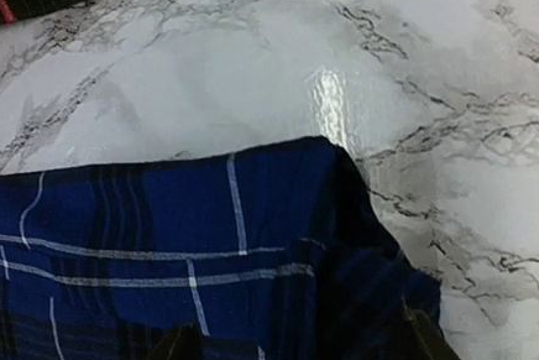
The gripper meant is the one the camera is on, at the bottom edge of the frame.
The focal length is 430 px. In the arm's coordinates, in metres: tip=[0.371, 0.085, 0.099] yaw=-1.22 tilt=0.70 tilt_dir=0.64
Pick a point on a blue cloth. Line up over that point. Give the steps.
Blue cloth: pixel (42, 282)
Spot straight below the gripper: (310, 314)
Gap right in the picture: about -0.147 m
Gap up in the picture: about -0.007 m (as if seen from straight overhead; perspective puts the point's pixel above the landing spot)
Picture right, in the arm's axes = (cos(yaw), sin(yaw)) = (cos(-1.22), sin(-1.22)) = (0.344, -0.939)
Picture up, in the arm's axes = (-sin(yaw), cos(yaw)) = (0.939, 0.344)
Move = gap right * picture right + gap up * picture up = -0.147 * (0.344, -0.939) + (-0.007) * (0.939, 0.344) = (-0.057, 0.136) m
New position = tip + move = (0.371, 0.085) + (-0.057, 0.136) = (0.314, 0.221) m
Distance to move = sqrt((-0.057)^2 + 0.136^2) = 0.147 m
Lined up to begin with (within 0.02 m)? 0.147 >= 0.02, so no
